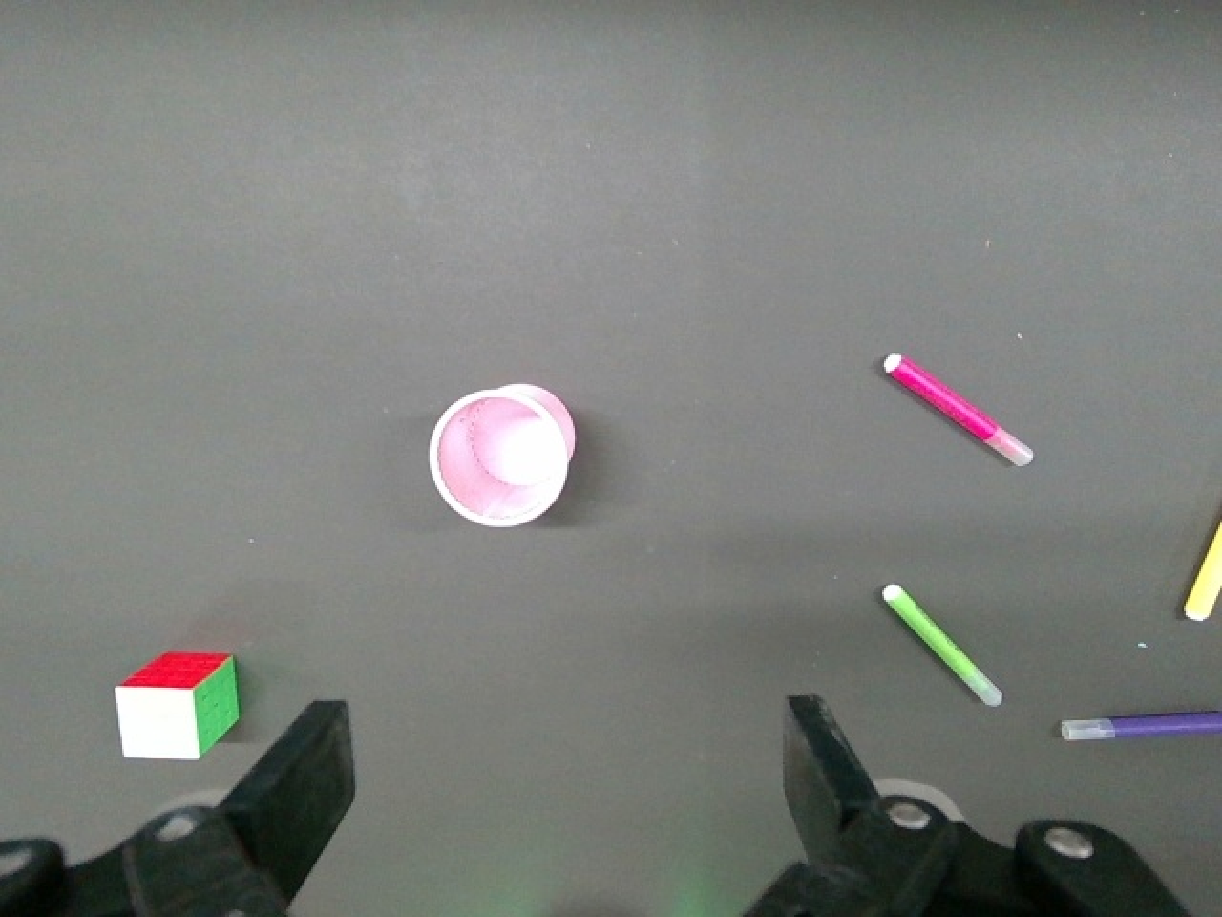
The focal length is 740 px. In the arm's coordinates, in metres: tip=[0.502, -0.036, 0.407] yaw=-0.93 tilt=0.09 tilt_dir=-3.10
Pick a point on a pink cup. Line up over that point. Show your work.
Pink cup: pixel (503, 440)
Where the gripper would land: (629, 462)
Gap right in the image: about -0.096 m
Gap up in the image: about 0.020 m
Image right, in the arm's axes = (cos(yaw), sin(yaw)) = (cos(-0.93), sin(-0.93)) = (0.598, -0.802)
Image up, in the arm's axes = (-sin(yaw), cos(yaw)) = (0.802, 0.598)
Move = gap right * image right + gap up * image up = -0.096 * (0.598, -0.802) + 0.020 * (0.802, 0.598) = (-0.041, 0.089) m
Target = tip + move = (0.502, -0.036) + (-0.041, 0.089) = (0.461, 0.053) m
Distance to move = sqrt((-0.041)^2 + 0.089^2) = 0.098 m
Lined up to begin with (within 0.02 m)? 0.098 >= 0.02, so no
